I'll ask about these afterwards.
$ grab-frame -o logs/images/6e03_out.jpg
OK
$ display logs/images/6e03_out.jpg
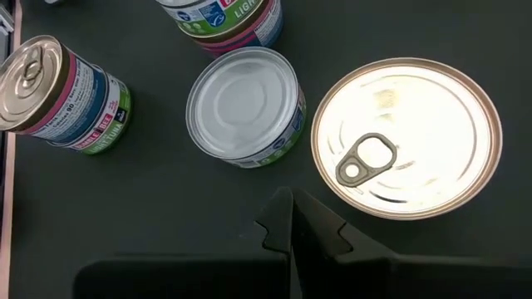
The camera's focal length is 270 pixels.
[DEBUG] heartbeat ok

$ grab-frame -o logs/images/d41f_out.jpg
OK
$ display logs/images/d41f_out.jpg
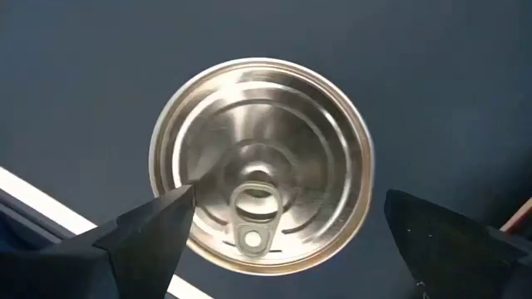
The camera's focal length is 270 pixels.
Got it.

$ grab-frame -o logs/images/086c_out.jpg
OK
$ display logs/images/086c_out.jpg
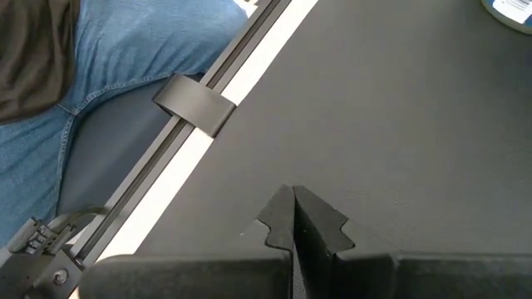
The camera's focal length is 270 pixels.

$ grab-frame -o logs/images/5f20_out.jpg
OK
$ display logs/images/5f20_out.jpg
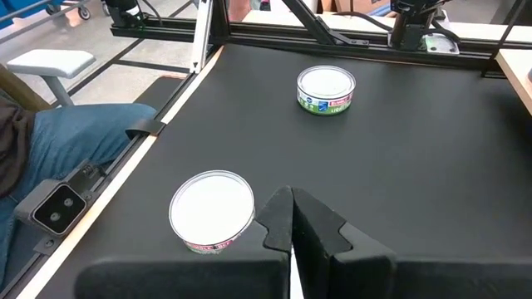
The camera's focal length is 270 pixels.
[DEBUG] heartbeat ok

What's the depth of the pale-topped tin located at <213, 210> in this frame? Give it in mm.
269
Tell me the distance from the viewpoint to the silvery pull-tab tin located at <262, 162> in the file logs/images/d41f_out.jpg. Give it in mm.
103
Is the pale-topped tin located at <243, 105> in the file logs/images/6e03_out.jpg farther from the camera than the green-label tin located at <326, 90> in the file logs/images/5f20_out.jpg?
No.
